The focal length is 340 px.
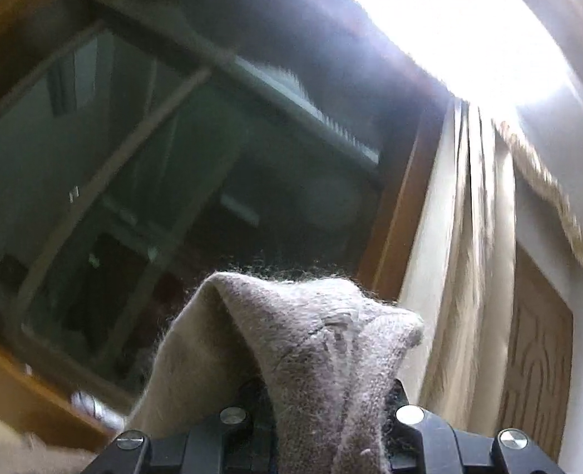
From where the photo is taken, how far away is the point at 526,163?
1201 millimetres

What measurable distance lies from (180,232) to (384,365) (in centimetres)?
77.0

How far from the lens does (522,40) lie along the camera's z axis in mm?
1037

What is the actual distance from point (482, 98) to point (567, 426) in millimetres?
1591

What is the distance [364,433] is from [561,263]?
202.9 centimetres

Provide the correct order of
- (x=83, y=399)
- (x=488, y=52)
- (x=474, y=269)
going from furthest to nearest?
(x=488, y=52) → (x=474, y=269) → (x=83, y=399)

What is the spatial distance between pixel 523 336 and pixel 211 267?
3.706 feet

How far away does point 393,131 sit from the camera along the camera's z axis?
1.28 metres

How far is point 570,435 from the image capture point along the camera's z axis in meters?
0.99

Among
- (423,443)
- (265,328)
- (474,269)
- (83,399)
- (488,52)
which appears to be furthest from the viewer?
(488,52)

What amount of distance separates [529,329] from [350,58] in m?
1.29

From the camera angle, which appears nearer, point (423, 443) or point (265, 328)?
point (423, 443)

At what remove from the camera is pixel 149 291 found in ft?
2.36

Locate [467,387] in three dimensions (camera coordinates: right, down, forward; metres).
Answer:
(0.371, 0.319, 0.607)

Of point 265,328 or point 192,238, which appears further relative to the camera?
point 192,238

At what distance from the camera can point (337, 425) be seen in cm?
7.2

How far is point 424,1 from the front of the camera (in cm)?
107.8

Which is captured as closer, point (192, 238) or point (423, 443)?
point (423, 443)

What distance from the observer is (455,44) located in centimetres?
117.8

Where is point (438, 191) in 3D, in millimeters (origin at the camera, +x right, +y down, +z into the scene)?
(434, -140, 945)

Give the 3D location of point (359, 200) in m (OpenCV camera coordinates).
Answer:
(0.214, -0.117, 1.073)

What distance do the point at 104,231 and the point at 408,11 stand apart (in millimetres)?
1331

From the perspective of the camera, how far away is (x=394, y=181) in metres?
1.06
